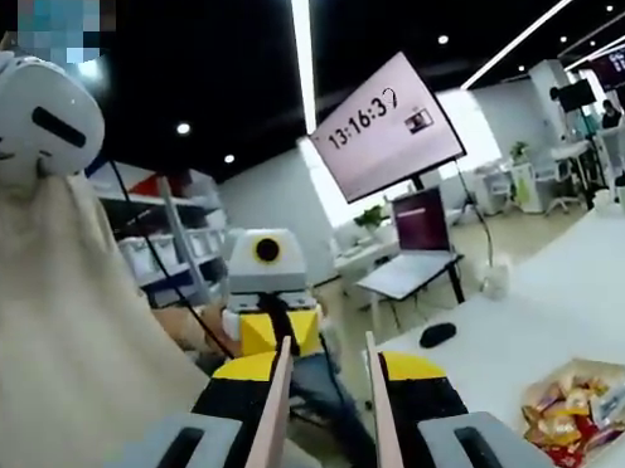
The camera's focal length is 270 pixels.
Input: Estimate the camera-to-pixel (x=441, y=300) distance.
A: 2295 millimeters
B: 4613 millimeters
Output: A
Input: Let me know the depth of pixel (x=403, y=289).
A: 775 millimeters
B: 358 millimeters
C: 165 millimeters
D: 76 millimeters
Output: A
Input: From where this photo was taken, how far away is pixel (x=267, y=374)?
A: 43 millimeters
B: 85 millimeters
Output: B
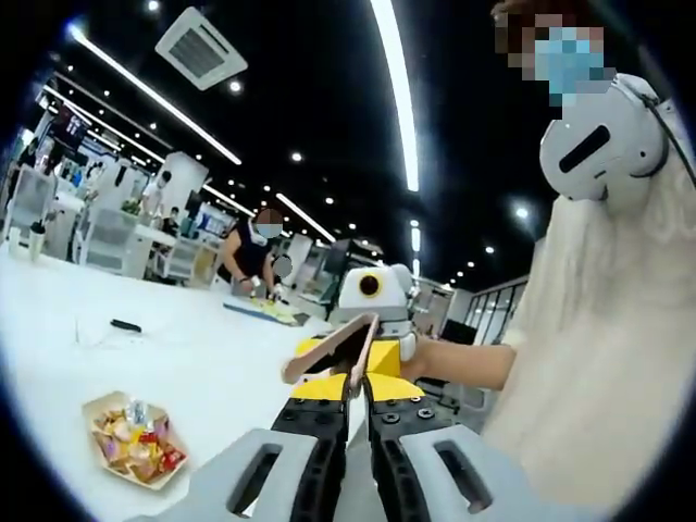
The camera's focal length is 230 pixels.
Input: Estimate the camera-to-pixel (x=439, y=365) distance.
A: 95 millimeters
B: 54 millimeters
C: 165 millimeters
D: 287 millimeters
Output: D
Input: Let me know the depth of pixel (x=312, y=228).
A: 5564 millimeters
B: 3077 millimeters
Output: A
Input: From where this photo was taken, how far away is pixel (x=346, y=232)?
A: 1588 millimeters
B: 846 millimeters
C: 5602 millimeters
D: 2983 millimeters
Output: C
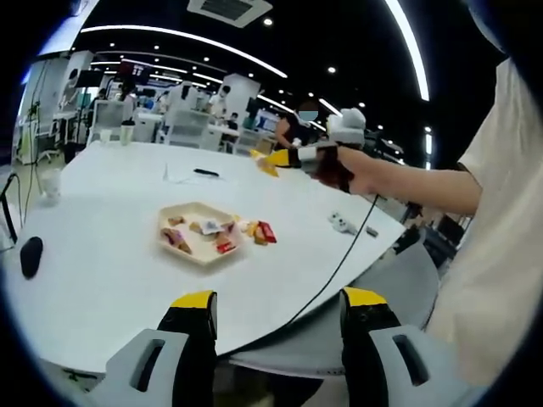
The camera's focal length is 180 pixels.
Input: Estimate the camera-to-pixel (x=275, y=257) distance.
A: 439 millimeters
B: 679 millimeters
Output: A
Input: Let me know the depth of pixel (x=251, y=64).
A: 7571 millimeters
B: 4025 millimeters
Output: B
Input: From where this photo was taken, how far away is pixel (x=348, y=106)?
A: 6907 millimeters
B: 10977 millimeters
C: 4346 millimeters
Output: C
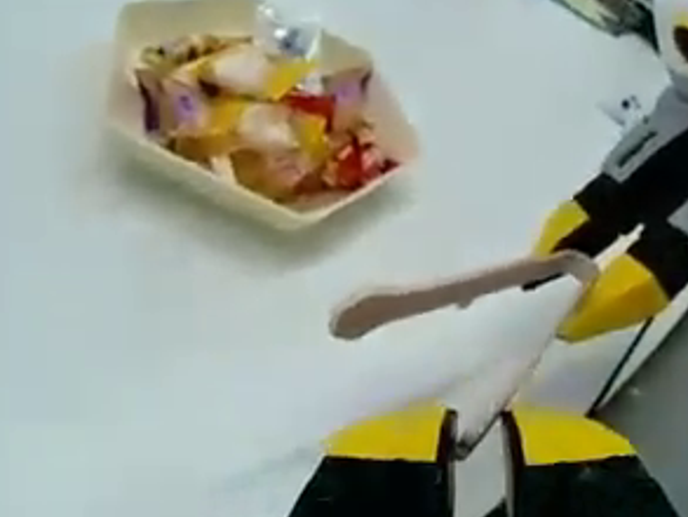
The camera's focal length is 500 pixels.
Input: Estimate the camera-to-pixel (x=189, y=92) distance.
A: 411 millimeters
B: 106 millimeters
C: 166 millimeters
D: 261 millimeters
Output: D
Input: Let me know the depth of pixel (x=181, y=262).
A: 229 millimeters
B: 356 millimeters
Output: A
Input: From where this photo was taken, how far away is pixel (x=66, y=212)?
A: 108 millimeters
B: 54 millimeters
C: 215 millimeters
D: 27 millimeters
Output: C
